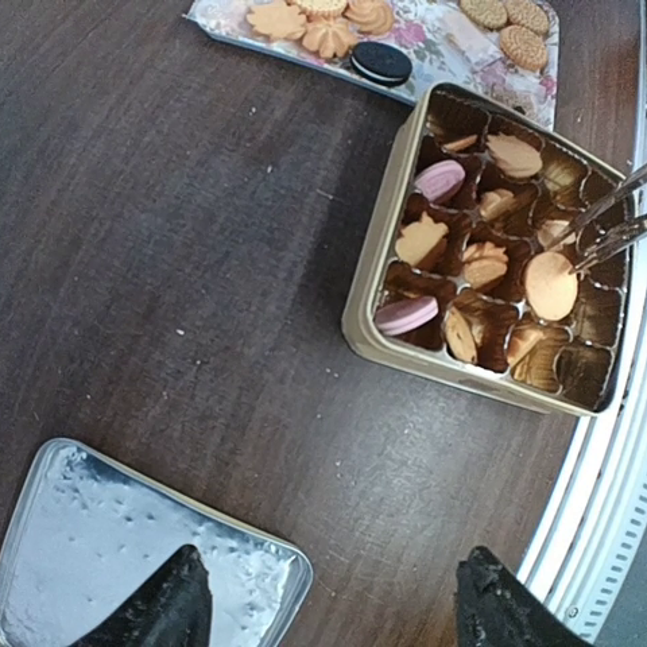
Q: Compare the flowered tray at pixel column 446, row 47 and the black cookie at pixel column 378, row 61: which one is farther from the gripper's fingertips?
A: the flowered tray
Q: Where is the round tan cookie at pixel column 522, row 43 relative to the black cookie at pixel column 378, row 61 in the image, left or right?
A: right
